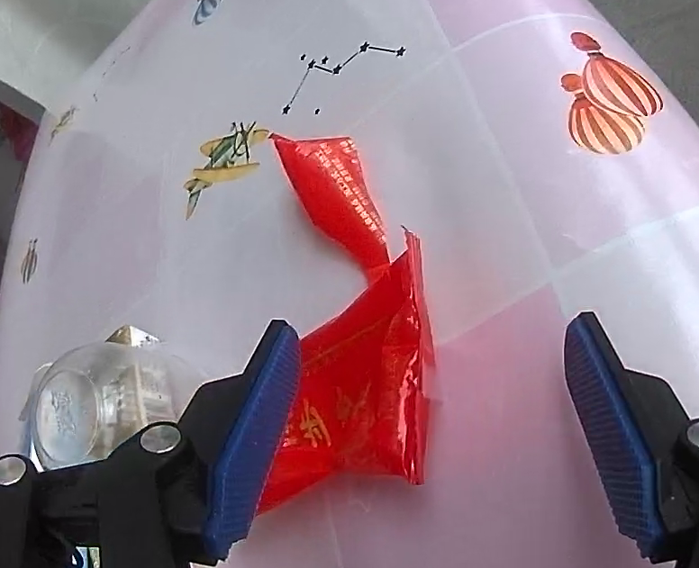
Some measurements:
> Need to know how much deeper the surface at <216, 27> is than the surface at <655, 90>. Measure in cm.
Approximately 22.4 centimeters
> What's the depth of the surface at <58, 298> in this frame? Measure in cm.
Approximately 40.2 centimeters
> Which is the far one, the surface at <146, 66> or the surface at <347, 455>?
The surface at <146, 66>
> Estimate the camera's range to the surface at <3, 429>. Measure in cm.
Approximately 41.7 centimeters
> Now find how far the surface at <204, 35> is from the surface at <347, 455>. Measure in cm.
Approximately 34.4 centimeters
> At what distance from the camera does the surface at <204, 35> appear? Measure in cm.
Approximately 38.5 centimeters
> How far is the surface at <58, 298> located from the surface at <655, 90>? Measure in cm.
Approximately 42.4 centimeters
